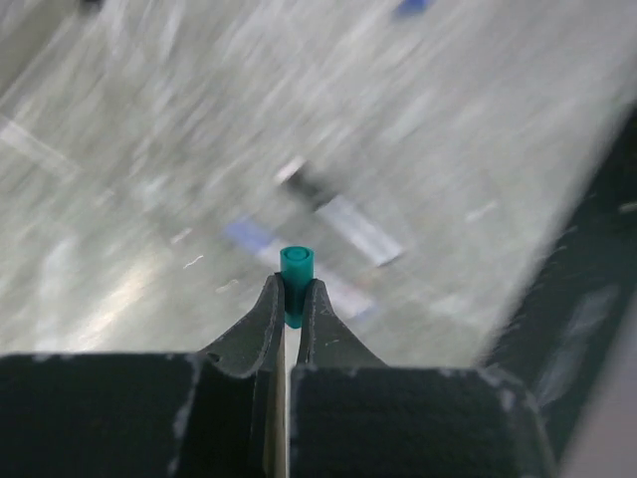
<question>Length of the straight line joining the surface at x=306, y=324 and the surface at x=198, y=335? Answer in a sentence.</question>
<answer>The Euclidean distance from the surface at x=306, y=324 to the surface at x=198, y=335 measures 195 mm.</answer>
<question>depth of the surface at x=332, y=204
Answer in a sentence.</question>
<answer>The distance between the lens and the surface at x=332, y=204 is 301 mm.</answer>
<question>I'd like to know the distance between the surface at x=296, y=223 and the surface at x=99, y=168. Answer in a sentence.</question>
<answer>The direct distance between the surface at x=296, y=223 and the surface at x=99, y=168 works out to 139 mm.</answer>
